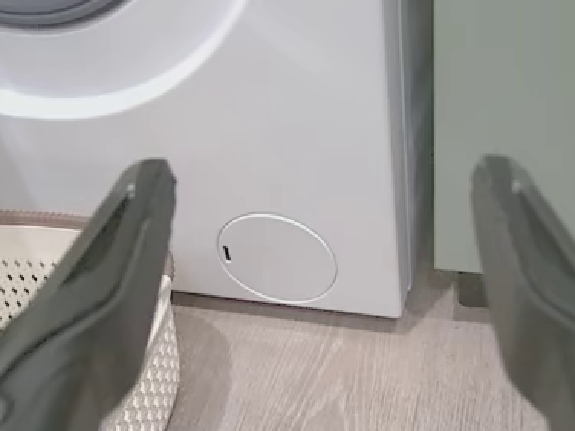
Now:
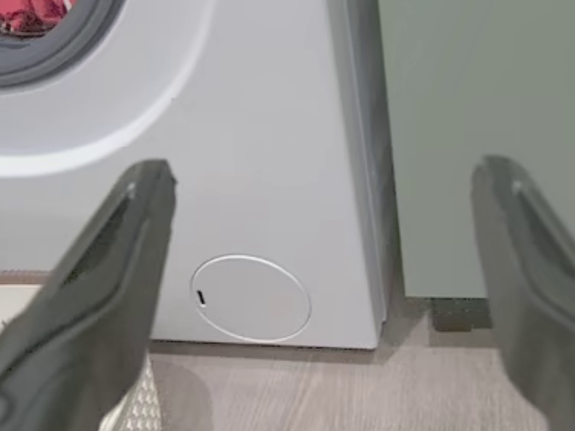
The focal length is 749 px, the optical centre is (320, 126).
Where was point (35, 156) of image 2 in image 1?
[69, 99]
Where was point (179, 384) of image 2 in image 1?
[200, 337]
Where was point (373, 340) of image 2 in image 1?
[397, 308]
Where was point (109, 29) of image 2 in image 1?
out of view
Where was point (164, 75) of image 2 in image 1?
[205, 25]
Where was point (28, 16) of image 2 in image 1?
out of view
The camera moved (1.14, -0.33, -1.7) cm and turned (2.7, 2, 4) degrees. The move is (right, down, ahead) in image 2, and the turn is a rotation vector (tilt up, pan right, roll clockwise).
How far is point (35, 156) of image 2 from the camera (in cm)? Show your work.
Match in image 1: (69, 99)
Lens distortion: small
Corrected for the turn = (69, 99) rotated by (-2.7, -2, -4) degrees = (40, 153)
Shift in x = 40 - 35 = 5 px, too small to triangulate
Depth by eye ≈ 69.0 cm
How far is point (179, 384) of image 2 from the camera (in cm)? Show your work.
Match in image 1: (200, 337)
Lens distortion: small
Corrected for the turn = (200, 337) rotated by (-2.7, -2, -4) degrees = (188, 386)
Shift in x = 188 - 179 = 9 px, too small to triangulate
Depth by eye ≈ 77.0 cm
